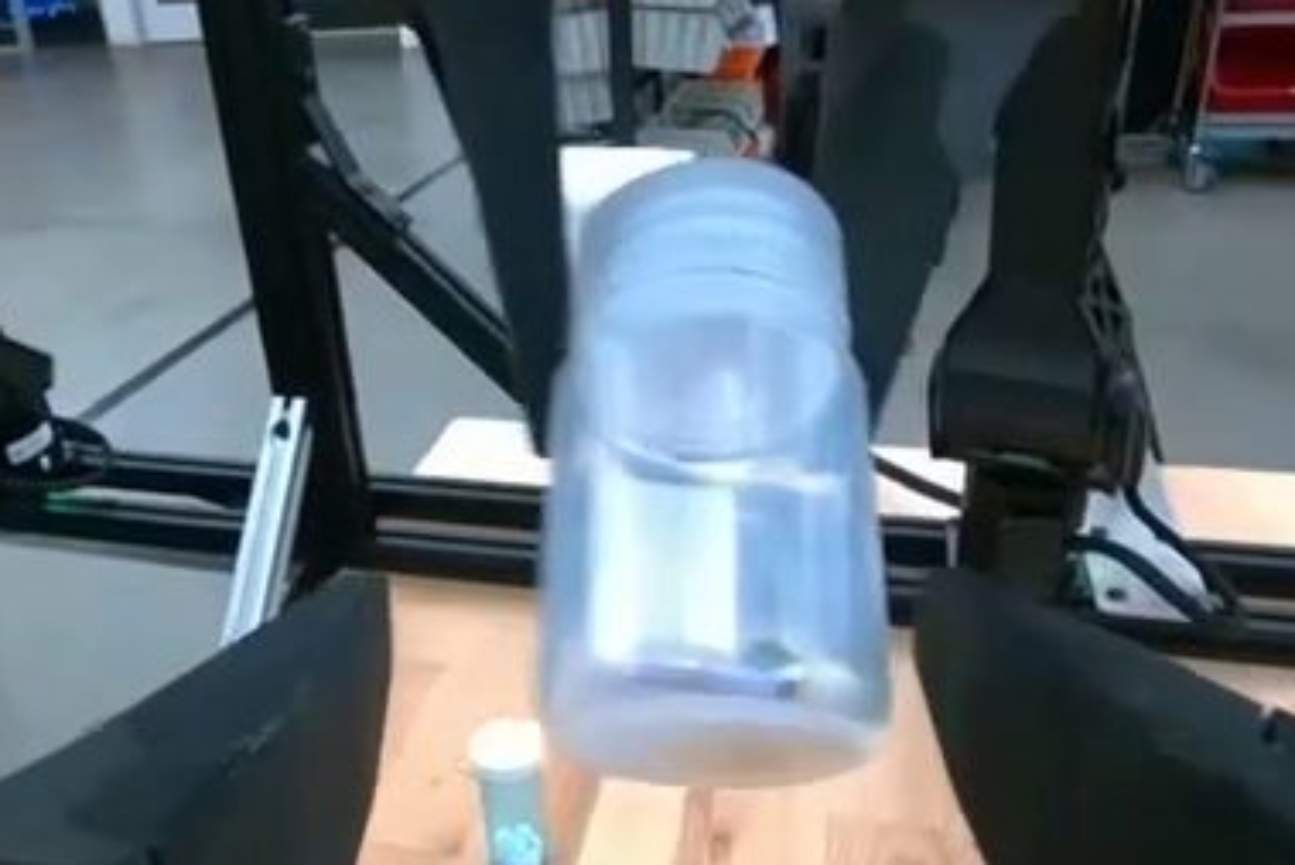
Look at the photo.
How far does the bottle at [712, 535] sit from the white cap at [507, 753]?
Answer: 31.8 cm
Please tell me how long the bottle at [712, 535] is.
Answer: 6.5 cm
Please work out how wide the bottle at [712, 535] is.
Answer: 3.1 cm
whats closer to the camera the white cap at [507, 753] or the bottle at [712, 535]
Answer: the bottle
